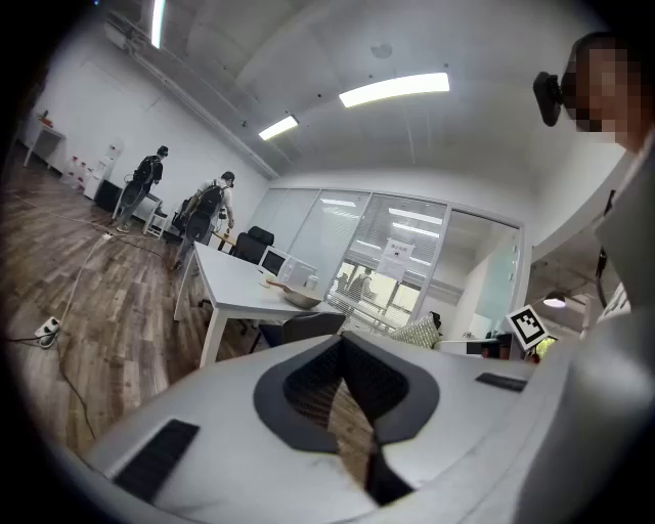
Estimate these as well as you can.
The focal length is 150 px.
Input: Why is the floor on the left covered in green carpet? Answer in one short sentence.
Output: It isn't green carpet; the floor has a brown wood-plank look.
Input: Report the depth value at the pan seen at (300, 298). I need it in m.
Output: 0.86
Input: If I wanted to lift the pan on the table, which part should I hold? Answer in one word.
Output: Handle
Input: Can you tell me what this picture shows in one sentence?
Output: A wide-angle view over a gripper shows an office-like room with a wooden floor, a white table, glass partitions and several people, some wearing backpacks and caps.
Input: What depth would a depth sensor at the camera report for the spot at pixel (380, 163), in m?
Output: 2.28
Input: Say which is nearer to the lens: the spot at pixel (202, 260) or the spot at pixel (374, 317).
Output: spot at pixel (202, 260)
